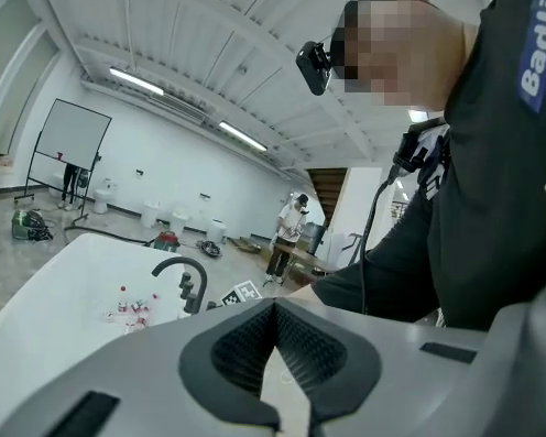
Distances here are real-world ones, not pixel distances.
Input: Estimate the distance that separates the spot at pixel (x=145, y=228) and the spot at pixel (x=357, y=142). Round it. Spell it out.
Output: four hundred forty-seven centimetres
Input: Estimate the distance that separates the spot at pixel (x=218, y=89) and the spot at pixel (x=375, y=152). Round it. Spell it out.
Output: three hundred twelve centimetres
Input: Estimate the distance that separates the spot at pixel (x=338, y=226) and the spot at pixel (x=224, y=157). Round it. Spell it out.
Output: three hundred sixty centimetres
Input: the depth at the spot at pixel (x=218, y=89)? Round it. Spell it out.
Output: two hundred fifty-two centimetres
